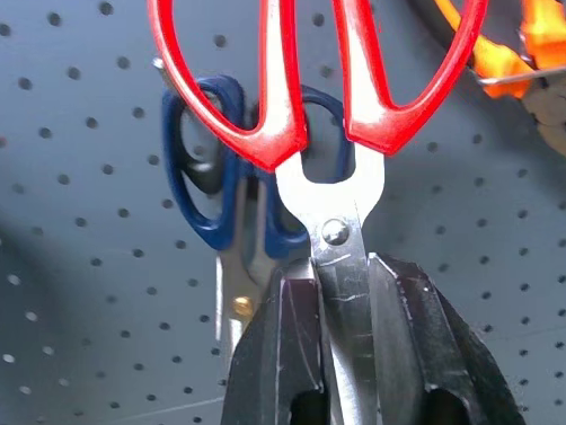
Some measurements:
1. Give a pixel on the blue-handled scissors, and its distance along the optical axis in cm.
(222, 168), 19.8 centimeters
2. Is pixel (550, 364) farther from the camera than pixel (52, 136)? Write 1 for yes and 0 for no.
1
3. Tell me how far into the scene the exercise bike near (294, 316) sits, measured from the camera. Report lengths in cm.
I don't see an exercise bike.
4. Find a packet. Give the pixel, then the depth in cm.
I can't spot any packet.
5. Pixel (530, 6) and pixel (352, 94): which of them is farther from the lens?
Pixel (530, 6) is the farther one.
